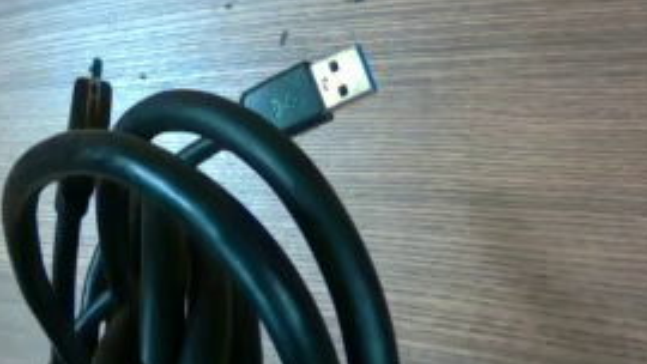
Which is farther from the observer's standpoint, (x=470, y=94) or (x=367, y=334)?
(x=470, y=94)

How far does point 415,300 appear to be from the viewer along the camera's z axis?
0.329 metres

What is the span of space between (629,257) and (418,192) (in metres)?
0.078

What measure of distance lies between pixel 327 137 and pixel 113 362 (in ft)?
0.847

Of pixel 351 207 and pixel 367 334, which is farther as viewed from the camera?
pixel 351 207

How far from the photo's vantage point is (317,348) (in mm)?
94

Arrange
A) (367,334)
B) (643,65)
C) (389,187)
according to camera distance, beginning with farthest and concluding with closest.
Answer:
(389,187), (643,65), (367,334)

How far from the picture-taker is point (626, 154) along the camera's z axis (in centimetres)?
30.7

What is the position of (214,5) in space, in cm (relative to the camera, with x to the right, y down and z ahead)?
(-5.2, -8.3, 36.8)

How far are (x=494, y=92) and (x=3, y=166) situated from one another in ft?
0.843

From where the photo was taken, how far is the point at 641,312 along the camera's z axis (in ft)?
0.990

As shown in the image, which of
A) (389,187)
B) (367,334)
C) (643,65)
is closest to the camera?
(367,334)

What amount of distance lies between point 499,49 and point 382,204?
7.5 centimetres

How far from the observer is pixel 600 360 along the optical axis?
0.305 metres

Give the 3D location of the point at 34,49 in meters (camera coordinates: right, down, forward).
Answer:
(-0.156, -0.073, 0.405)

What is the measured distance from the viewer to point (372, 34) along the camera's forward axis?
0.341 metres

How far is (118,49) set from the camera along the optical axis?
386mm

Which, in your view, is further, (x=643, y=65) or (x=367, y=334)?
(x=643, y=65)

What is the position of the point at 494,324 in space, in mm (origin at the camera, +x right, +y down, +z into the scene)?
(64, 56, 318)

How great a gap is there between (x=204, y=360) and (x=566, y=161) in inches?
9.56

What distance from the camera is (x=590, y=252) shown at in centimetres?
30.9

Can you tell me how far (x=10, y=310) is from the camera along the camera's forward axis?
1.318 feet

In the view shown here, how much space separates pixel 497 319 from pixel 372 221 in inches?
2.44
